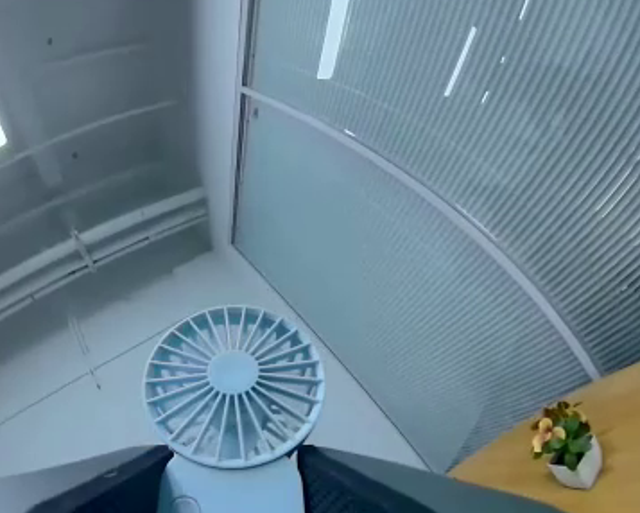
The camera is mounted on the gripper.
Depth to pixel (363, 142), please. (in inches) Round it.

About 41 inches

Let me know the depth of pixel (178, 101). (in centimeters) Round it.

About 175 centimeters

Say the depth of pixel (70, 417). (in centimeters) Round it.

About 106 centimeters

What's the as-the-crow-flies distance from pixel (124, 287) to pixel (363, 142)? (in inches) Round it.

About 82 inches

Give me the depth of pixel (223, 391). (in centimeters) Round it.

About 9 centimeters

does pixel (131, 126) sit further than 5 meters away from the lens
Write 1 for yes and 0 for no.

0

